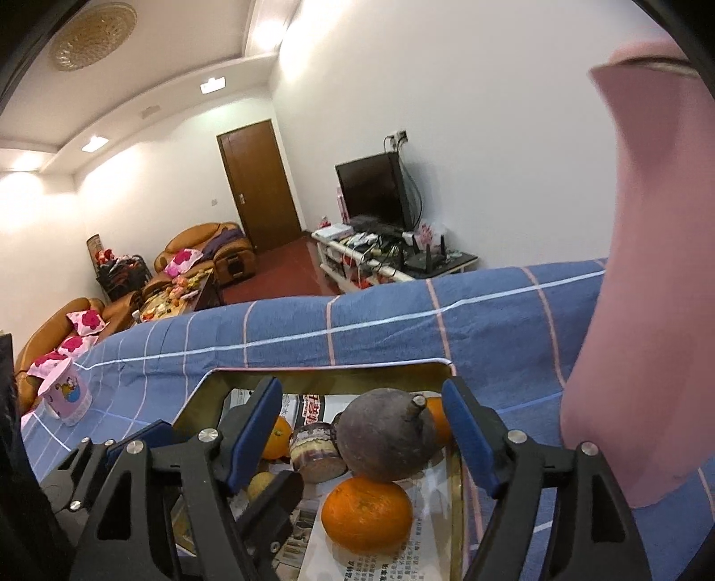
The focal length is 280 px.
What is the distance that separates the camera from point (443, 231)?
4.421 feet

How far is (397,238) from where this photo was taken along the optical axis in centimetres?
146.7

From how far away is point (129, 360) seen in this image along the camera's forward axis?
11.32 inches

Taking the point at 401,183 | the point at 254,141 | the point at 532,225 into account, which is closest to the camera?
the point at 532,225

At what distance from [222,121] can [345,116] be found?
9.292 ft

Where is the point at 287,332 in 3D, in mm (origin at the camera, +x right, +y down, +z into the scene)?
(-65, 22, 239)

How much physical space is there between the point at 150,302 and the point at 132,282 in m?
1.648

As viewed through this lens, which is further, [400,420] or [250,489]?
[250,489]

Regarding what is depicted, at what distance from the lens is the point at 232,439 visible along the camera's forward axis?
0.071m

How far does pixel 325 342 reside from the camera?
226 mm

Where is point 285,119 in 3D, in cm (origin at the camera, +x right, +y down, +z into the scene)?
(-105.9, -264.0, 309.3)

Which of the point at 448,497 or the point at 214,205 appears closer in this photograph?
the point at 448,497

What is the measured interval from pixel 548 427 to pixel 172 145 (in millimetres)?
4808

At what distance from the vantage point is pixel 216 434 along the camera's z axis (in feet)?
0.232

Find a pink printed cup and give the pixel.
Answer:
[65,398]

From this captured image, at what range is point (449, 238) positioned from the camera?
1361 millimetres

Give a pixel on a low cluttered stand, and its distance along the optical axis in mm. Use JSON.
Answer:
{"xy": [380, 255], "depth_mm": 1435}

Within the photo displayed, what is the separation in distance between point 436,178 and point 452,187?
0.116 m

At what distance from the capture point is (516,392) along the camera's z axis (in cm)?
17.5
